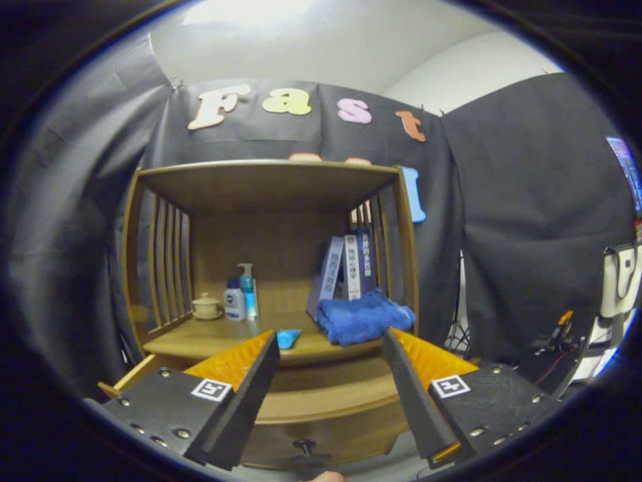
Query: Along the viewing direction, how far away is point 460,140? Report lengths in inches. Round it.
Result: 43
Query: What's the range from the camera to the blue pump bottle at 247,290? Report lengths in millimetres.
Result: 582
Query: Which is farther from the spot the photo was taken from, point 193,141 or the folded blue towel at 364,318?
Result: point 193,141
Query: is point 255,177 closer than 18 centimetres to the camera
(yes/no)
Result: No.
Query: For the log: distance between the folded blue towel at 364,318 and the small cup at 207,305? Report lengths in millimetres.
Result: 431
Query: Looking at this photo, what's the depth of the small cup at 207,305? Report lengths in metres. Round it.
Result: 0.53
